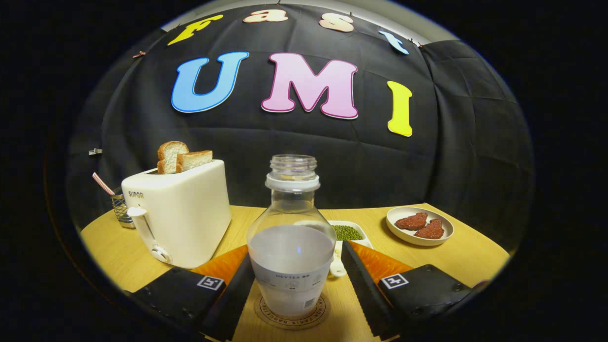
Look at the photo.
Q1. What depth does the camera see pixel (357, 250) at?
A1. around 11.1 cm

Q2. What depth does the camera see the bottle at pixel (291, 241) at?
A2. around 8.1 cm

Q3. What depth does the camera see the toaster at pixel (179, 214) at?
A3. around 14.5 cm

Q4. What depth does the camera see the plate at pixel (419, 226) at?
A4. around 29.7 cm

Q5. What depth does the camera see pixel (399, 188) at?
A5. around 66.0 cm

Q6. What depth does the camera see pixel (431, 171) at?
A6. around 70.1 cm

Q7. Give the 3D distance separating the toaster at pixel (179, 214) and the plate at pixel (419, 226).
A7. around 47.2 cm

